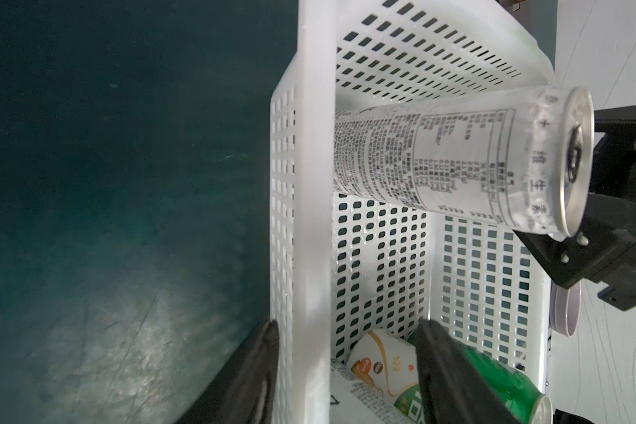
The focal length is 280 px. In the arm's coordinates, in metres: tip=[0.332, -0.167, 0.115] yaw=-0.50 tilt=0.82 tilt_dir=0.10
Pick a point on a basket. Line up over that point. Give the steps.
Basket: pixel (404, 34)
Where the gripper would land: (238, 262)
Offset right in the image ≈ 0.056 m
Offset up in the image ≈ 0.117 m
Image right, in the arm's axes = (cos(yaw), sin(yaw)) = (cos(-0.50), sin(-0.50)) = (0.878, -0.479)
Image up, in the arm's axes = (-sin(yaw), cos(yaw)) = (0.479, 0.878)
Move = offset right · image right + offset up · image up = 0.056 · (0.878, -0.479) + 0.117 · (0.479, 0.878) = (0.105, 0.076) m
New position = tip + move = (0.332, -0.167) + (0.105, 0.076) = (0.437, -0.091) m
Distance to move = √(0.105² + 0.076²) = 0.130 m
Lined up to begin with (within 0.02 m)? 0.130 ≥ 0.02, so no
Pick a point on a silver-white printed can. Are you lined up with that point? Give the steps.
Silver-white printed can: pixel (488, 158)
Where the gripper would land: (238, 262)
Offset right in the image ≈ 0.046 m
Offset up in the image ≈ 0.057 m
Image right, in the arm's axes = (cos(yaw), sin(yaw)) = (cos(-0.50), sin(-0.50)) = (0.878, -0.479)
Image up, in the arm's axes = (-sin(yaw), cos(yaw)) = (0.479, 0.878)
Move = offset right · image right + offset up · image up = 0.046 · (0.878, -0.479) + 0.057 · (0.479, 0.878) = (0.068, 0.028) m
New position = tip + move = (0.332, -0.167) + (0.068, 0.028) = (0.400, -0.139) m
Distance to move = √(0.068² + 0.028²) = 0.074 m
Lined up (within 0.02 m)? 0.074 ≥ 0.02, so no
